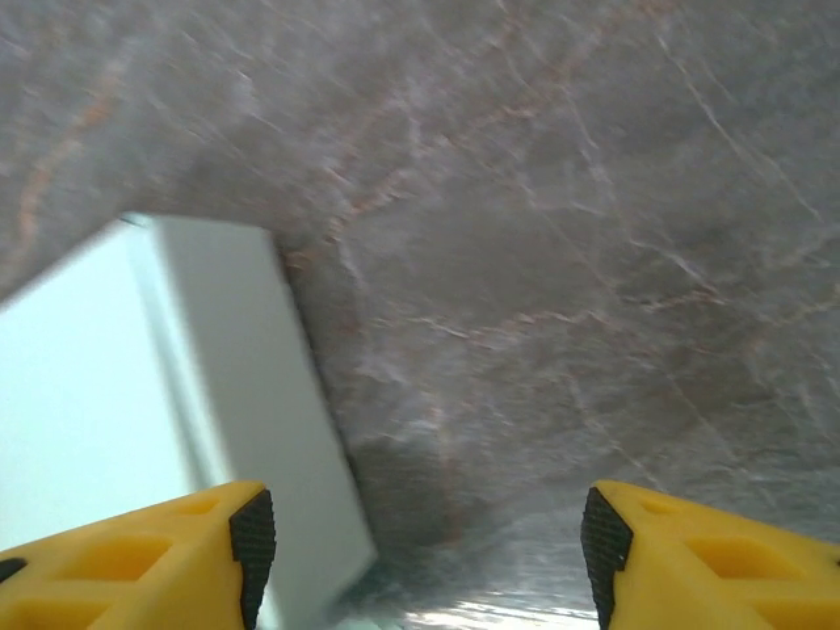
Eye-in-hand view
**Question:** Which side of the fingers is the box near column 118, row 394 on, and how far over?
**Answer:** Left 76mm

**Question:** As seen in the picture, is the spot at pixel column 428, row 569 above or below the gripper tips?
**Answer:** Below

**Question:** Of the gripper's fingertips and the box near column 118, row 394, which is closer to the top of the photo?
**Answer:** The box near column 118, row 394

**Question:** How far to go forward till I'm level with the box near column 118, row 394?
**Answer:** 35mm

